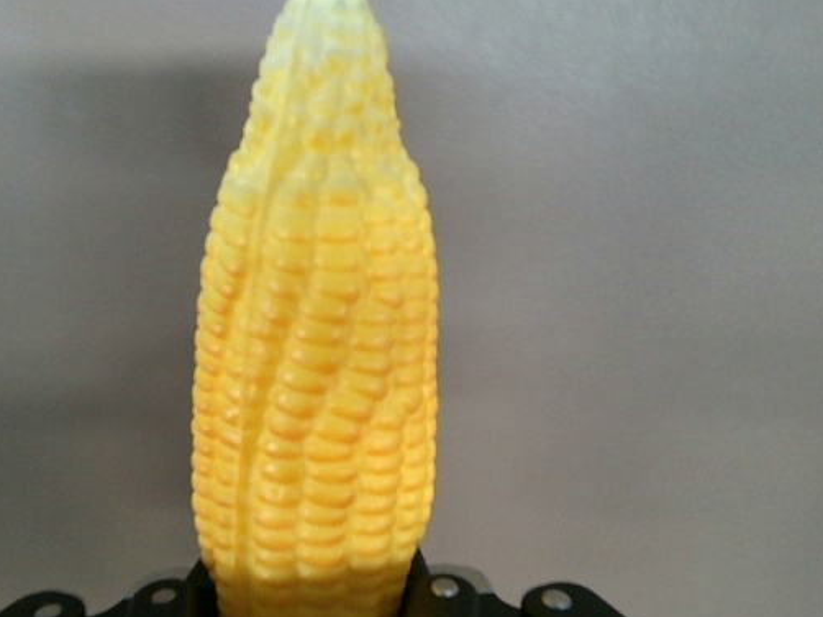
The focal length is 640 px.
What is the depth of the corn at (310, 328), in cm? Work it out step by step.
True span ≈ 4.2 cm
Edge pixels: (197, 328), (436, 328)
Span in pixels = 436 - 197 = 239 px
Distance = focal length × true span / span in pixels = 640 × 4.2 / 239 = 11.2 cm
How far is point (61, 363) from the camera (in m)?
0.26
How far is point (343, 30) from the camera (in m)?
0.10
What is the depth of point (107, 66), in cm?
21.8
